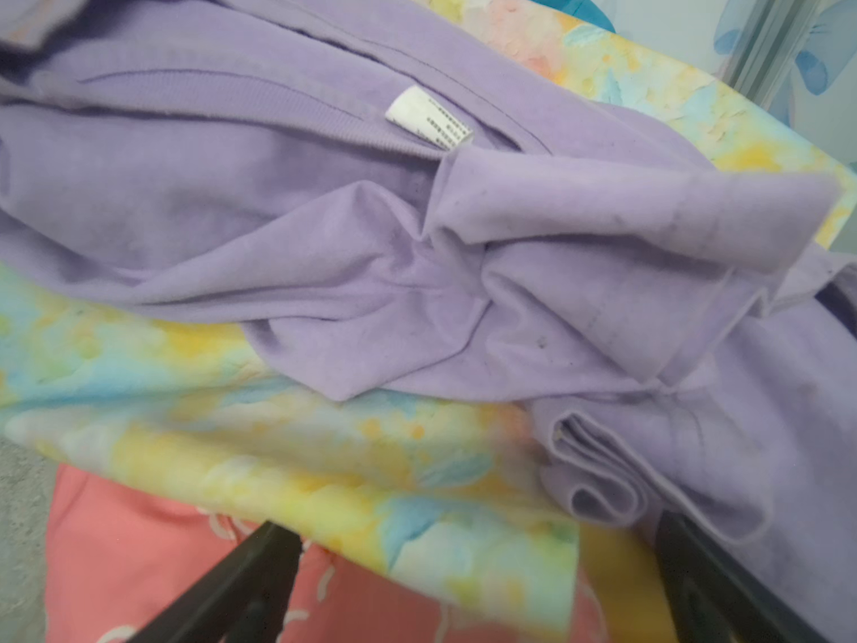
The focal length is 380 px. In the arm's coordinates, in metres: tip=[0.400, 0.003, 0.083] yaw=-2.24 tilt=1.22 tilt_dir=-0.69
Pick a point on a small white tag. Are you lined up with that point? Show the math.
Small white tag: at (418, 112)
Where the gripper would land if it went straight down: (473, 533)
Gap right in the image ≈ -0.020 m
Gap up in the image ≈ 0.106 m
Image right, in the arm's axes = (cos(yaw), sin(yaw)) = (cos(-2.24), sin(-2.24)) = (-0.620, -0.784)
Image up, in the arm's axes = (-sin(yaw), cos(yaw)) = (0.784, -0.620)
Move = gap right * image right + gap up * image up = -0.020 * (-0.620, -0.784) + 0.106 * (0.784, -0.620) = (0.096, -0.050) m
New position = tip + move = (0.400, 0.003) + (0.096, -0.050) = (0.496, -0.047) m
Distance to move = sqrt(0.096^2 + (-0.050)^2) = 0.108 m
Lined up (within 0.02 m)? 0.108 >= 0.02, so no
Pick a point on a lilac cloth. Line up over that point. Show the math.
Lilac cloth: at (195, 176)
Where the gripper would land if it went straight down: (473, 533)
Gap right in the image ≈ -0.082 m
Gap up in the image ≈ 0.077 m
Image right, in the arm's axes = (cos(yaw), sin(yaw)) = (cos(-2.24), sin(-2.24)) = (-0.620, -0.784)
Image up, in the arm's axes = (-sin(yaw), cos(yaw)) = (0.784, -0.620)
Move = gap right * image right + gap up * image up = -0.082 * (-0.620, -0.784) + 0.077 * (0.784, -0.620) = (0.111, 0.017) m
New position = tip + move = (0.400, 0.003) + (0.111, 0.017) = (0.511, 0.020) m
Distance to move = sqrt(0.111^2 + 0.017^2) = 0.112 m
Lined up to begin with (within 0.02 m)? 0.112 >= 0.02, so no
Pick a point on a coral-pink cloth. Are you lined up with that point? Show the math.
Coral-pink cloth: at (130, 545)
Where the gripper would land if it went straight down: (473, 533)
Gap right in the image ≈ -0.102 m
Gap up in the image ≈ 0.005 m, ignoring height (the point only appears below the landing spot because of the viewpoint)
Image right, in the arm's axes = (cos(yaw), sin(yaw)) = (cos(-2.24), sin(-2.24)) = (-0.620, -0.784)
Image up, in the arm's axes = (-sin(yaw), cos(yaw)) = (0.784, -0.620)
Move = gap right * image right + gap up * image up = -0.102 * (-0.620, -0.784) + 0.005 * (0.784, -0.620) = (0.067, 0.077) m
New position = tip + move = (0.400, 0.003) + (0.067, 0.077) = (0.467, 0.080) m
Distance to move = sqrt(0.067^2 + 0.077^2) = 0.102 m
Lined up (within 0.02 m)? 0.102 >= 0.02, so no
